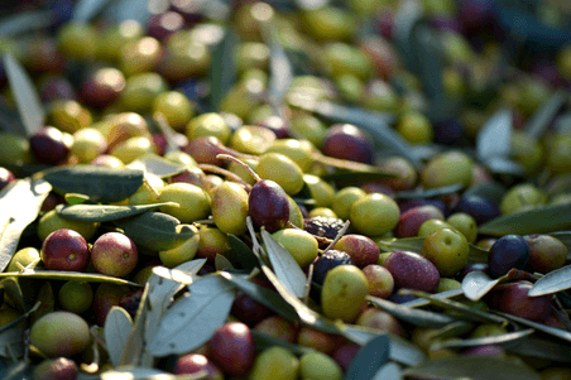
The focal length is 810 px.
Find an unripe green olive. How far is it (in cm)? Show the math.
Pixel: (230, 207)
Edges: (226, 182), (234, 234)
Size in pixels = √((234 − 226)² + (234 − 182)²) = 53 px
Real size ≈ 1.9 cm
Depth = focal length × real size / size in pixels = 810 × 1.9 / 53 = 29.0 cm
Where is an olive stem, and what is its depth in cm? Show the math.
Pixel: (240, 163)
Edges: (221, 153), (260, 178)
Size in pixels = √((260 − 221)² + (178 − 153)²) = 46 px
Real size ≈ 1.8 cm
Depth = focal length × real size / size in pixels = 810 × 1.8 / 46 = 31.7 cm
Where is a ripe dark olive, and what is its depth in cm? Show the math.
Pixel: (268, 206)
Edges: (262, 179), (274, 230)
Size in pixels = √((274 − 262)² + (230 − 179)²) = 52 px
Real size ≈ 1.8 cm
Depth = focal length × real size / size in pixels = 810 × 1.8 / 52 = 28.0 cm
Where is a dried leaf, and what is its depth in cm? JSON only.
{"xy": [8, 226], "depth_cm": 30.0}
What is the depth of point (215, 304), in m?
0.27
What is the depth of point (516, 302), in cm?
28.0
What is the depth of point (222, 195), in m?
0.29
